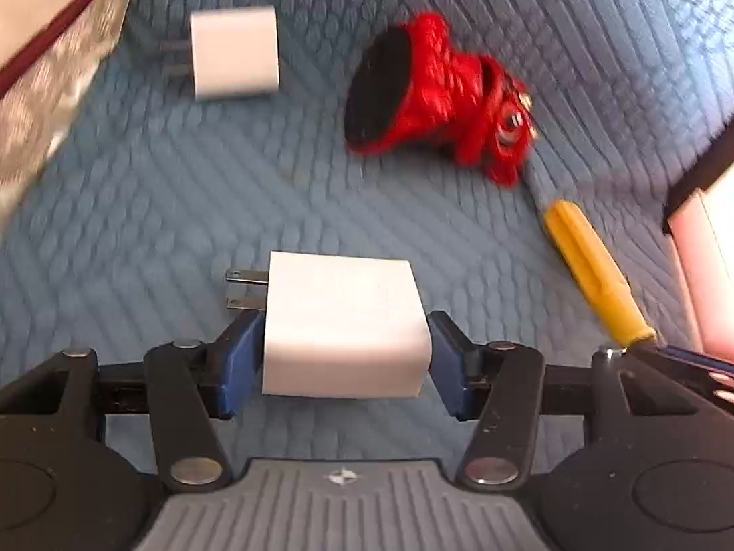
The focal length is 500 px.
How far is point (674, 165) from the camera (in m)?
0.260
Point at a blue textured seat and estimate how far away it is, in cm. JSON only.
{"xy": [146, 200], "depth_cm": 18.8}
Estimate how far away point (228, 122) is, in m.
0.224
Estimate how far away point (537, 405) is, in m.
0.078
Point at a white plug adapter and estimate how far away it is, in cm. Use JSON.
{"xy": [340, 321], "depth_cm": 13.1}
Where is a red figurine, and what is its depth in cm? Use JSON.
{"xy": [447, 100], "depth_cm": 20.5}
